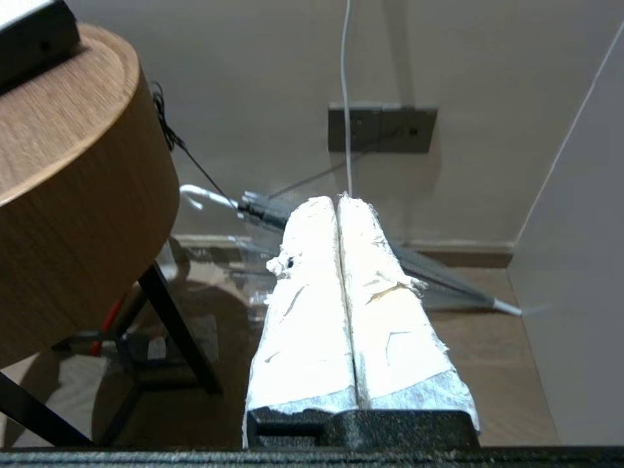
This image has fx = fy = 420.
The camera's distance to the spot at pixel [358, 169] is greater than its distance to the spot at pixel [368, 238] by 70.5 centimetres.
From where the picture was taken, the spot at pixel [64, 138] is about 33.3 centimetres away.
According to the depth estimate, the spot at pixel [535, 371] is 82.1 centimetres from the camera.
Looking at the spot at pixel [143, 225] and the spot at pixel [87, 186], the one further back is the spot at pixel [143, 225].
